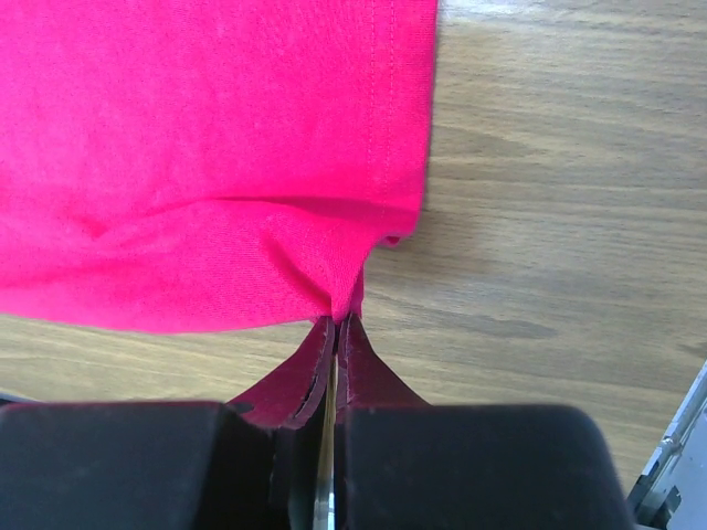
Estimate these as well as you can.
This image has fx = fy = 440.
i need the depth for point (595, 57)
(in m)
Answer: 0.14 metres
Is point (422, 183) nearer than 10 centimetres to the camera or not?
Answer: no
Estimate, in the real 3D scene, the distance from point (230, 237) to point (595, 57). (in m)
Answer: 0.15 metres
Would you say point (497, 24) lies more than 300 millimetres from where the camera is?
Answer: no
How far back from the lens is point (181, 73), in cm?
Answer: 17 centimetres
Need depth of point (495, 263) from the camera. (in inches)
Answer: 7 inches
